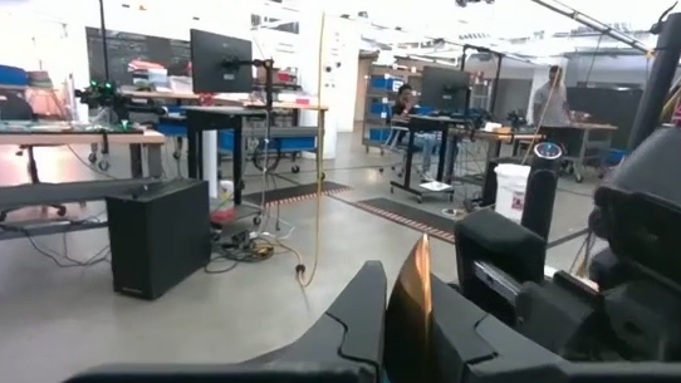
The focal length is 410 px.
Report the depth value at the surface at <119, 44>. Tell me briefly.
The surface at <119, 44> is at a depth of 4.53 m.

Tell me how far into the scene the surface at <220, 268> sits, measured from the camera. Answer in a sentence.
The camera is separated from the surface at <220, 268> by 2.72 m.

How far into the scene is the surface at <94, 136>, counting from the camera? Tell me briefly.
The depth of the surface at <94, 136> is 2.47 m.

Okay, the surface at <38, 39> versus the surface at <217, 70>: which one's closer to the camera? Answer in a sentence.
Of the surface at <38, 39> and the surface at <217, 70>, nearest the camera position is the surface at <217, 70>.

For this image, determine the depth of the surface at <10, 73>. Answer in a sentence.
In camera coordinates, the surface at <10, 73> has a depth of 3.51 m.

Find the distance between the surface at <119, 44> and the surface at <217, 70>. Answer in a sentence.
As the crow flies, the surface at <119, 44> to the surface at <217, 70> is 2.18 m.

